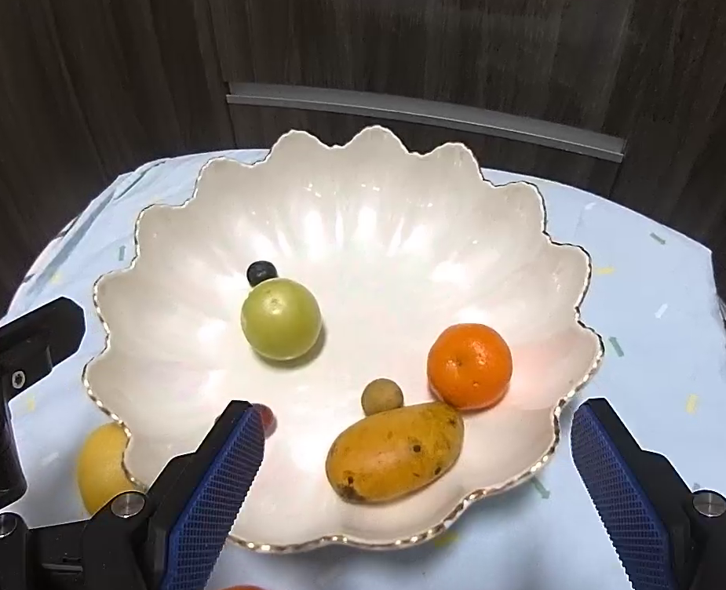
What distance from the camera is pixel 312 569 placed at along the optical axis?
0.220 m

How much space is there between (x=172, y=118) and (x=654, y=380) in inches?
31.44

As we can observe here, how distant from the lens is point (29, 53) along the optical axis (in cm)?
63.4

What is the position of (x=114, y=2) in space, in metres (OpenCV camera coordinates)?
(-0.417, -0.457, 0.600)

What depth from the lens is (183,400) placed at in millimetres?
271

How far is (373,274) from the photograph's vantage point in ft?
1.100

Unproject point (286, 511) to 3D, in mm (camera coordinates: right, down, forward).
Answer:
(-39, 106, 220)

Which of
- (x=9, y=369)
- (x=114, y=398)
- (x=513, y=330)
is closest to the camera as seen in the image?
(x=9, y=369)

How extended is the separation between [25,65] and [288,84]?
515mm

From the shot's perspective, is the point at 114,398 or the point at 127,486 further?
the point at 114,398

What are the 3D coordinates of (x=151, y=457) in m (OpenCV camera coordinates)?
(-0.104, 0.079, 0.211)

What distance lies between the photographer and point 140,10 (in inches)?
23.68

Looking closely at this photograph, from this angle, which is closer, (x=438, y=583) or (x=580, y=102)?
(x=438, y=583)

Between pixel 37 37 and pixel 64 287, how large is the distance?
25.26 inches

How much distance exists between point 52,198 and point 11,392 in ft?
2.974

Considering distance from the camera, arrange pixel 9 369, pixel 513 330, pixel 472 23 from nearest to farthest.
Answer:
pixel 9 369 → pixel 513 330 → pixel 472 23

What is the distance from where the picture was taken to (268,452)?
257mm

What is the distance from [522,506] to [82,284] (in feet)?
1.155

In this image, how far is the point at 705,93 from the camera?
0.438 m

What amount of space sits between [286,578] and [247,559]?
23 millimetres

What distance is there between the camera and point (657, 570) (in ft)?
0.201

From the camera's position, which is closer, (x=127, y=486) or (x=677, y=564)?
(x=677, y=564)

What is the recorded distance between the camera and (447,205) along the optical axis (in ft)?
1.071
